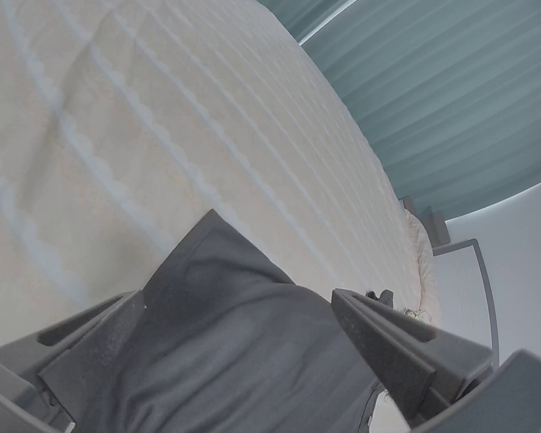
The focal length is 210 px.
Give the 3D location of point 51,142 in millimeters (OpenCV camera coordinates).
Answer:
(-176, -57, 102)

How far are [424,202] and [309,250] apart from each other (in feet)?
5.70

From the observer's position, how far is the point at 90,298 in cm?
10.9

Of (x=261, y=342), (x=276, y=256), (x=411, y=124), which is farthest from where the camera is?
(x=411, y=124)

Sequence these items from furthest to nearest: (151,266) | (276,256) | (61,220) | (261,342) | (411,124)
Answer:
(411,124) > (276,256) > (261,342) > (151,266) > (61,220)

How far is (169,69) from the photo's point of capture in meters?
0.21

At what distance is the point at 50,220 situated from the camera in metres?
0.10

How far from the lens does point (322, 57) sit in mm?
1079

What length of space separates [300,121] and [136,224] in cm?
42.0

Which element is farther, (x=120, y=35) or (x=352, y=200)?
(x=352, y=200)

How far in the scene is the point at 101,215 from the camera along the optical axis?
0.13 metres

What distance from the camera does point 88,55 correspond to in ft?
0.42

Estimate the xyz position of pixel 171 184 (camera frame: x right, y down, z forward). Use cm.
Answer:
(-9.6, -3.1, 18.3)

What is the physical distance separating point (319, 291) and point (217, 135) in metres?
0.27

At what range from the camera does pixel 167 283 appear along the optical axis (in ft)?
0.50

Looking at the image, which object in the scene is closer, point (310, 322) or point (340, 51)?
point (310, 322)

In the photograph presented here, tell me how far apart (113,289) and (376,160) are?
3.990 feet

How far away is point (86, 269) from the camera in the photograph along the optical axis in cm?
11.2

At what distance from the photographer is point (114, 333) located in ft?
0.20

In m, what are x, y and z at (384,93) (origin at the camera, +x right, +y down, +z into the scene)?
(0.759, -0.753, 1.113)

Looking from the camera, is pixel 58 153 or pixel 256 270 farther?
pixel 256 270

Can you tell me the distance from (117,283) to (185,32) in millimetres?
399

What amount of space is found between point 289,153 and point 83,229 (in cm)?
33.1
